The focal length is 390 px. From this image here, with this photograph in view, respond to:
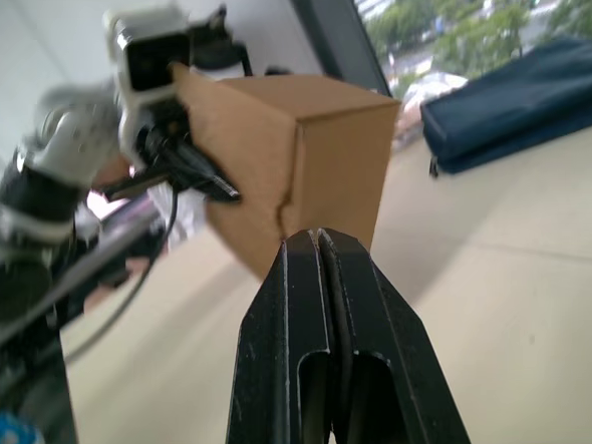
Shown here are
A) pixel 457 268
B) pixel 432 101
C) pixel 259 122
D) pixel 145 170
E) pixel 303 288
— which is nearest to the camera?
pixel 303 288

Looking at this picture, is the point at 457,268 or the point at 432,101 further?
the point at 432,101

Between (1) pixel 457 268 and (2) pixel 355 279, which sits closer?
(2) pixel 355 279

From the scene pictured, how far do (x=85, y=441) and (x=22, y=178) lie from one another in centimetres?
26.3

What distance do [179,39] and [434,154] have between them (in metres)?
0.373

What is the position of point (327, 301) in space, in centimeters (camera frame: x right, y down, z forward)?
(0.5, 1.4, 6.7)

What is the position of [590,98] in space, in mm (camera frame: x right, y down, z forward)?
(332, -139, 434)

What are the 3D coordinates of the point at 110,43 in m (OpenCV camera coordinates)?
(-0.115, -0.111, 0.238)

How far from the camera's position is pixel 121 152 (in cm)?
29.4

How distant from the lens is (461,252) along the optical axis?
13.90 inches

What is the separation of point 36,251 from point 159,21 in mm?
194

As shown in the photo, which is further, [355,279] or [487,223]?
[487,223]

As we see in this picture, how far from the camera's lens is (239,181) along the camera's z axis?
7.99 inches

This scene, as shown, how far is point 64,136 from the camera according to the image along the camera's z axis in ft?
0.876

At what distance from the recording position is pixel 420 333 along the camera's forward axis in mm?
64

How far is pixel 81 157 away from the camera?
0.925 feet

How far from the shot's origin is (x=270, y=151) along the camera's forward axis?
171 millimetres

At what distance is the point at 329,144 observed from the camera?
166mm

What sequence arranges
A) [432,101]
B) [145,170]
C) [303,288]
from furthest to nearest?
[432,101], [145,170], [303,288]

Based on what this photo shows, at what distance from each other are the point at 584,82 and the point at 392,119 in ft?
1.282

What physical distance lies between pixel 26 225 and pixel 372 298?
30.1 centimetres

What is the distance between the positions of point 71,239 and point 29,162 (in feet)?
0.266

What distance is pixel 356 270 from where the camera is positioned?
0.073 metres
